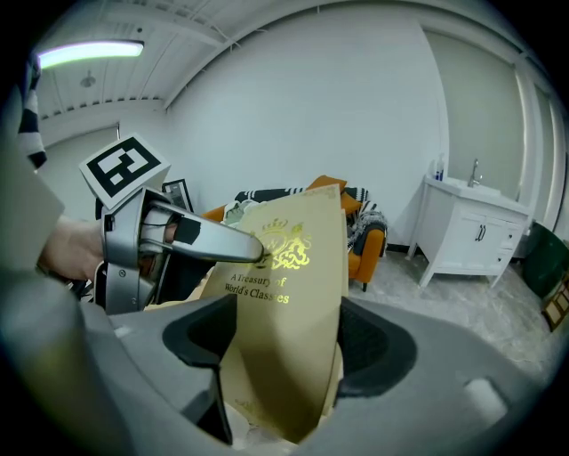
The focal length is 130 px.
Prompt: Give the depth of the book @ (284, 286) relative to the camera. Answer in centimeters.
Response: Estimated at 10.9 cm.

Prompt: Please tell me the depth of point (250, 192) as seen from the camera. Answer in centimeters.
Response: It's about 162.4 cm away.

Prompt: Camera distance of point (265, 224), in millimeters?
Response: Depth: 153 mm.

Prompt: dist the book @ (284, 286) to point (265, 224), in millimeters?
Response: It comes to 73 mm.

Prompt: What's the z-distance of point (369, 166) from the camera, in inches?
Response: 39.0 in from the camera.

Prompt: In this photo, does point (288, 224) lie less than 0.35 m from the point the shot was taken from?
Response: Yes

